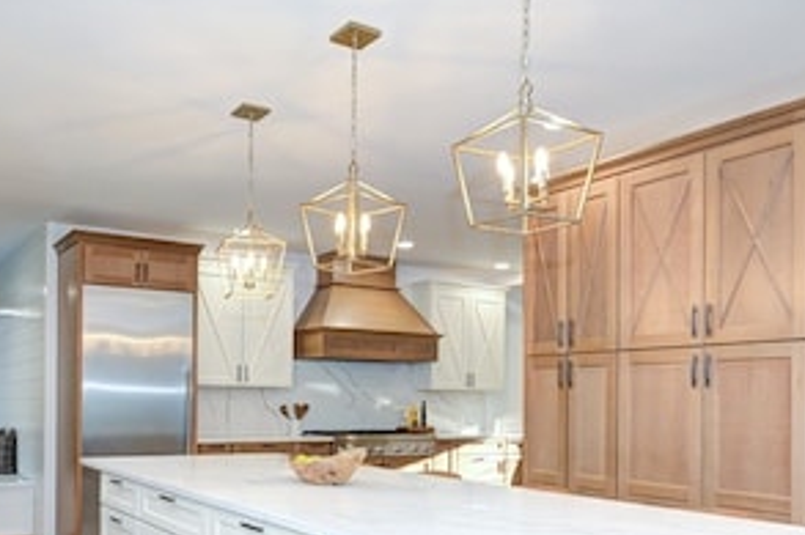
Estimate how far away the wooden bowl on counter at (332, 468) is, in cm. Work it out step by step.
Edge pixels: (291, 467), (367, 456)
Real size ≈ 28.8 cm
Apparent size = √((367 − 291)² + (467 − 456)²) = 77 px
Focal length ≈ 810 px
Depth = focal length × real size ÷ apparent size = 810 × 28.8 ÷ 77 = 303.0 cm
